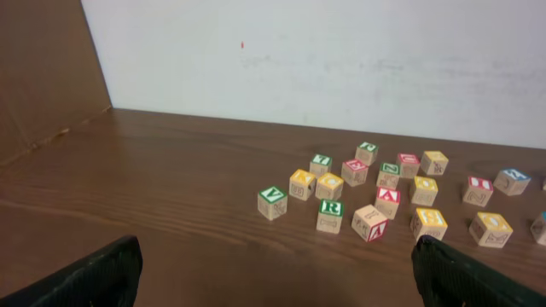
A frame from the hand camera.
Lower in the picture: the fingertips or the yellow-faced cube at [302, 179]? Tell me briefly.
The fingertips are lower in the picture.
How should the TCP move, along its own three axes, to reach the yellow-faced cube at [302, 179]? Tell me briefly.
It's 4.0 centimetres right, 14.1 centimetres down and 27.9 centimetres forward.
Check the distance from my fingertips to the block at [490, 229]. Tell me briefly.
35.5 centimetres from the fingertips.
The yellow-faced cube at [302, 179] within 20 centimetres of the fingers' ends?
no
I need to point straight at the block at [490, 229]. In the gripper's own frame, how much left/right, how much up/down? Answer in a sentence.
It's 25.9 centimetres right and 15.5 centimetres down in the gripper's frame.
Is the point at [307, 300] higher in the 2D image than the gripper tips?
No.
